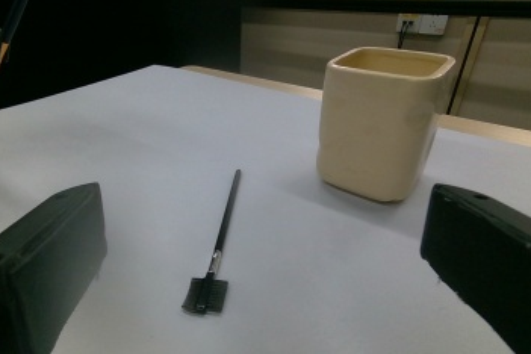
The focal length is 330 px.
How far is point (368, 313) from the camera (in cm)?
19.4
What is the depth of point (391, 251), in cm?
23.4
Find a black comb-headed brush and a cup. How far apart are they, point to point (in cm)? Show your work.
Black comb-headed brush: pixel (208, 291), depth ≈ 21.0 cm
Cup: pixel (385, 93), depth ≈ 23.0 cm
Offset in the image plane ≈ 18.0 cm
Depth offset = 23.0 - 21.0 = 2.0 cm
Straight-line distance = √(offset in the image plane² + depth offset²) = √(18.0² + 2.0²) = 18.1 cm
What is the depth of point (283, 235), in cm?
25.5
